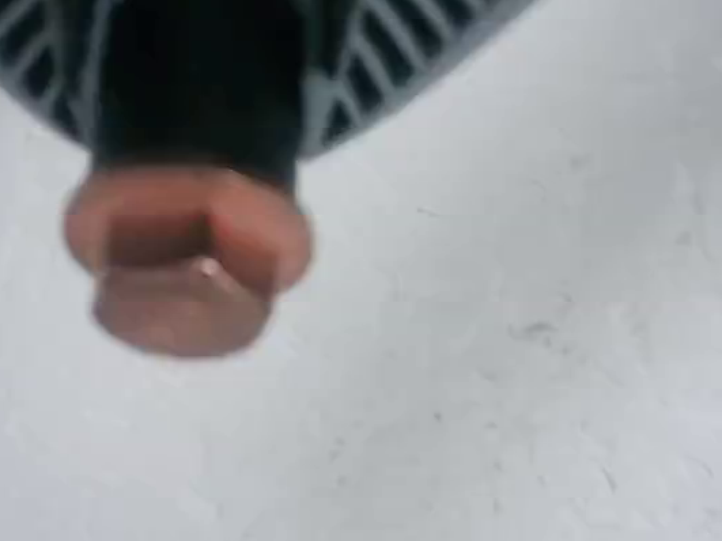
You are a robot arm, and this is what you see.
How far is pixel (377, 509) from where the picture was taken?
~23.1 cm
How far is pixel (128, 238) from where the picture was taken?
~9.9 cm
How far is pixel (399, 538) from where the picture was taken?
~22.4 cm
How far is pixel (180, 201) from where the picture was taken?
~9.7 cm
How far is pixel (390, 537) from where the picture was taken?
~22.5 cm
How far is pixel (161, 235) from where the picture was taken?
~9.9 cm
